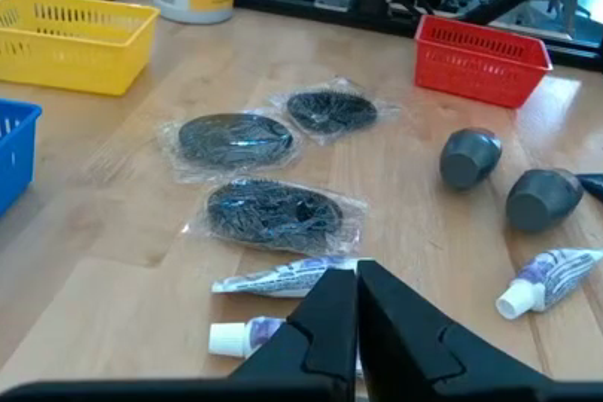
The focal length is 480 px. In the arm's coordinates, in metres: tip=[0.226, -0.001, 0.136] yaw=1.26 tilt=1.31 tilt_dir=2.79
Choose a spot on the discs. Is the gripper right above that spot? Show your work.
Discs: pixel (274, 210)
Spot straight below the gripper: below the image
Gap right in the image: about -0.016 m
Gap up in the image: about 0.202 m
Image right, in the arm's axes = (cos(yaw), sin(yaw)) = (cos(1.26), sin(1.26)) = (0.306, 0.952)
Image up, in the arm's axes = (-sin(yaw), cos(yaw)) = (-0.952, 0.306)
Move = gap right * image right + gap up * image up = -0.016 * (0.306, 0.952) + 0.202 * (-0.952, 0.306) = (-0.197, 0.047) m
New position = tip + move = (0.226, -0.001) + (-0.197, 0.047) = (0.029, 0.046) m
Length of the move = sqrt((-0.197)^2 + 0.047^2) = 0.203 m
Lined up (within 0.02 m)? 0.203 >= 0.02, so no
